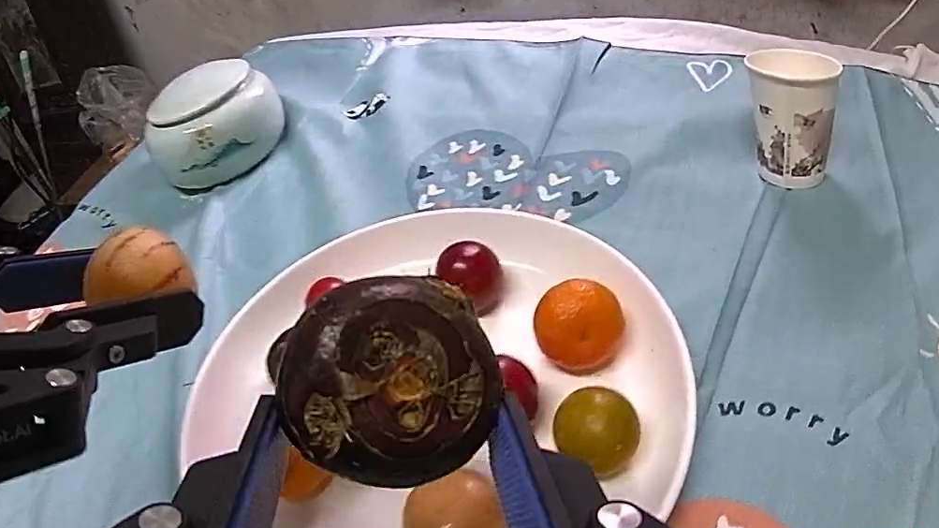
Which half of the picture (right or left) would you mask so that the tan fruit at (139, 262) disappears?
1: left
2: right
1
For someone opposite the camera, to bring the dark brown-purple fruit at (387, 384) closer to the tan fruit at (139, 262), should I say move it to your right or left?
1: right
2: left
1
Assuming identical actual sizes, which would cover fewer pixels: the tan fruit at (139, 262) or the dark brown-purple fruit at (387, 384)?
1: the dark brown-purple fruit
2: the tan fruit
2
